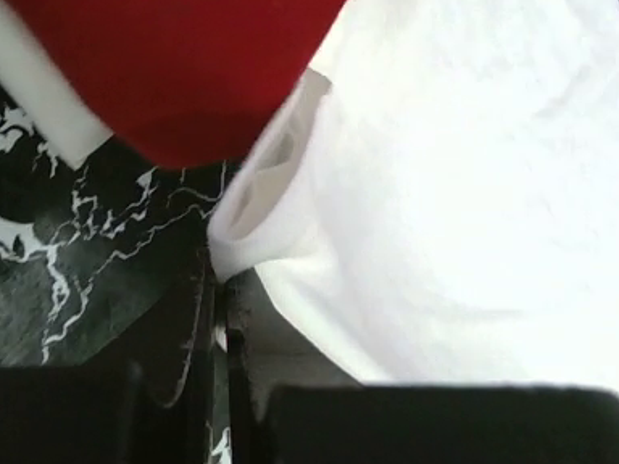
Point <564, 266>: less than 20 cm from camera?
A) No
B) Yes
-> A
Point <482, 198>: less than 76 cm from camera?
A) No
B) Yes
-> B
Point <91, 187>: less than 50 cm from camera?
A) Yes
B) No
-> A
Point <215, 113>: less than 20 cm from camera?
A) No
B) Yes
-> B
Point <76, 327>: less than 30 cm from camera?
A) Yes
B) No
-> A
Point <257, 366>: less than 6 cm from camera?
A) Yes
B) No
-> B
